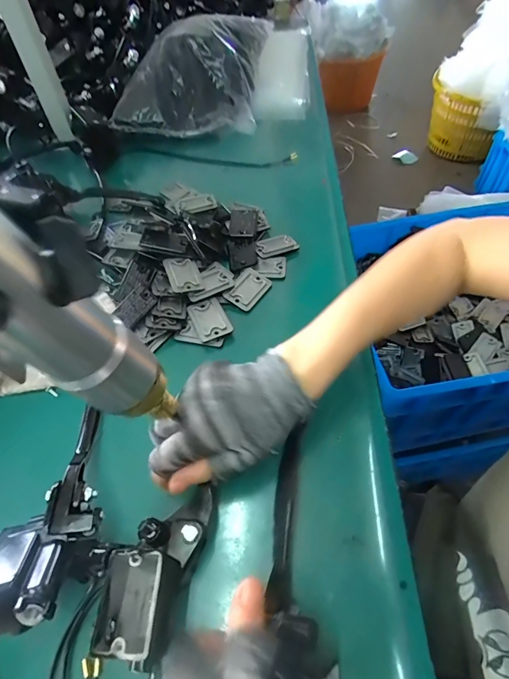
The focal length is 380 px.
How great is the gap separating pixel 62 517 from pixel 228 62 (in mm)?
760

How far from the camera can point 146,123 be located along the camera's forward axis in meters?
0.657

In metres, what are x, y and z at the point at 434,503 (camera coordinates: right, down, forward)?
(0.204, 0.186, 0.436)

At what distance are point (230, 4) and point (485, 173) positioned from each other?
136.7 centimetres

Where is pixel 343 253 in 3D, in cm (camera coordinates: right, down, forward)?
(10.9, -10.6, 47.3)

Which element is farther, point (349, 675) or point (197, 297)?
point (197, 297)

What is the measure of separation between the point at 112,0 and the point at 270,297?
827 millimetres

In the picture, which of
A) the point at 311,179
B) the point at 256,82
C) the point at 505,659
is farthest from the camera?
the point at 256,82

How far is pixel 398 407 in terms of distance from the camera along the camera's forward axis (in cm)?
59.8

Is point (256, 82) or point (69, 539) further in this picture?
point (256, 82)

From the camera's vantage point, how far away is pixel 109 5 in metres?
0.819

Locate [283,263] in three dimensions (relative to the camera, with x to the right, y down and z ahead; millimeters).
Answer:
(36, -92, 466)

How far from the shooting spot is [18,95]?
667mm

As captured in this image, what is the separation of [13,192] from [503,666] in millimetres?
665

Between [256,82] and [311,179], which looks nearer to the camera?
[311,179]

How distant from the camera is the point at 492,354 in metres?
0.633

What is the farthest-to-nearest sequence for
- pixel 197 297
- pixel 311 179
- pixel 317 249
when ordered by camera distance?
1. pixel 311 179
2. pixel 317 249
3. pixel 197 297

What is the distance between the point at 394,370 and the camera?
0.657 m

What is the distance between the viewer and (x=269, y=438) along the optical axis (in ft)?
0.919

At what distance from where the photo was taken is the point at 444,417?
0.687m

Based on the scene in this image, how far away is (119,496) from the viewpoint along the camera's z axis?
33.2cm

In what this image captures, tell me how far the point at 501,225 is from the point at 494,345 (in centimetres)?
40.9

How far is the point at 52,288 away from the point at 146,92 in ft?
2.230
